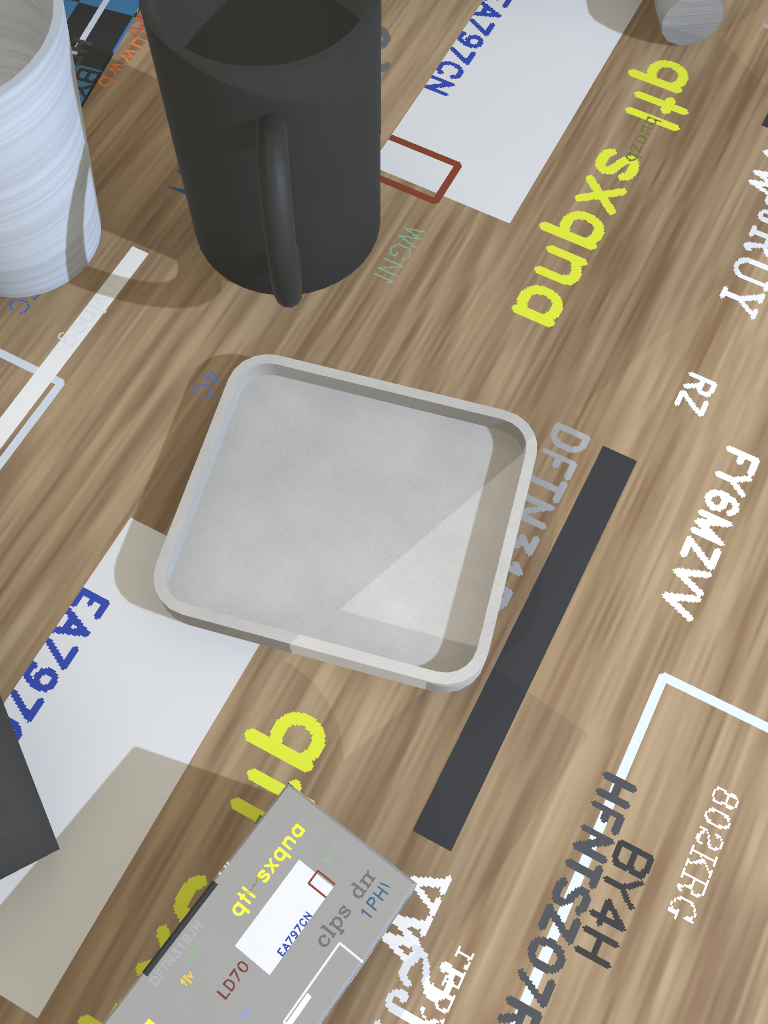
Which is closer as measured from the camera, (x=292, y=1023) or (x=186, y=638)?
(x=292, y=1023)

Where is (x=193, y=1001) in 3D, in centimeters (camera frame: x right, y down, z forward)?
(-5.1, 13.1, 27.9)

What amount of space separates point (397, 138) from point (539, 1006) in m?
0.34

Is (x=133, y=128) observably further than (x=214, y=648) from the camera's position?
Yes

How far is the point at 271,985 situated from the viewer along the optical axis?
0.28 metres

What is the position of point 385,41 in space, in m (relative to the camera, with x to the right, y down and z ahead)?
(0.001, -0.214, 0.474)

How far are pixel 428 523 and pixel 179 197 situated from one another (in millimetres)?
181

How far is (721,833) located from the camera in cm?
33.4

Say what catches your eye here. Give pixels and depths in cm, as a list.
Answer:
- mug [271, 118]: 32.7 cm

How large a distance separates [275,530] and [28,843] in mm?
130

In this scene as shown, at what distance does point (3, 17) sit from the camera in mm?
372

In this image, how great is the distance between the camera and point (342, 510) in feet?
1.23

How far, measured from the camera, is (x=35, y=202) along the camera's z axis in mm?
365

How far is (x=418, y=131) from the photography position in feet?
1.48

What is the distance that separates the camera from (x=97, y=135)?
0.45 m

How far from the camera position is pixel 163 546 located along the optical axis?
1.183 ft

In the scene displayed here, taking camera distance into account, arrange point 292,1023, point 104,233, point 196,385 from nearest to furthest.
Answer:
point 292,1023, point 196,385, point 104,233

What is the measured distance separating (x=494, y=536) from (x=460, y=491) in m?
0.02
